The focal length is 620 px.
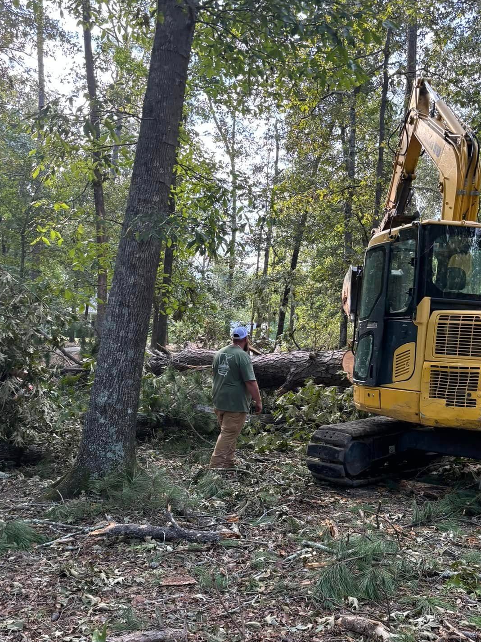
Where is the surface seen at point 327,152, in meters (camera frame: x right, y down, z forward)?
(2.29, -4.40, 16.90)

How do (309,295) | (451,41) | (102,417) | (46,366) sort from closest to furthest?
(102,417) → (46,366) → (451,41) → (309,295)

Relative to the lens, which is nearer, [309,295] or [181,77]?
[181,77]

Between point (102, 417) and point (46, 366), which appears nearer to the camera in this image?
point (102, 417)

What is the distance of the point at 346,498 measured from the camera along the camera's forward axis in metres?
7.04

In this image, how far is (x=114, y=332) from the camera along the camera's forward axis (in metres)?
6.38

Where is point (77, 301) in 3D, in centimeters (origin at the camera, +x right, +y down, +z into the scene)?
(-232, -27, 889)

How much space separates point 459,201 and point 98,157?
13.7 feet

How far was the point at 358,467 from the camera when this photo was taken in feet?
24.0

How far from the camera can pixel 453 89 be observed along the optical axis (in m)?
15.5

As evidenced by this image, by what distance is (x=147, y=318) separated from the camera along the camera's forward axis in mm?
6510

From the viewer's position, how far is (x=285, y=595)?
13.8ft

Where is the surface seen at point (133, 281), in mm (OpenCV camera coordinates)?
(-1089, -390, 6382)

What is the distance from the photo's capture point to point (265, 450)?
893cm

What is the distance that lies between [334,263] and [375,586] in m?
14.3

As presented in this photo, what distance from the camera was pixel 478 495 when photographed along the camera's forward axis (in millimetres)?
6526

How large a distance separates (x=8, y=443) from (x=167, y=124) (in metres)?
4.25

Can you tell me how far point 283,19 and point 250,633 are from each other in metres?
5.30

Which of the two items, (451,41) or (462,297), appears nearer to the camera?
(462,297)

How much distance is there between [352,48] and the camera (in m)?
6.51

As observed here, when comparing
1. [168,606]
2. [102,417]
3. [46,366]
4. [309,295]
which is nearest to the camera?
[168,606]

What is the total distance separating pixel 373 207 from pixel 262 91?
8.10 metres

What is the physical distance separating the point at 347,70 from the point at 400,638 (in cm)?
558
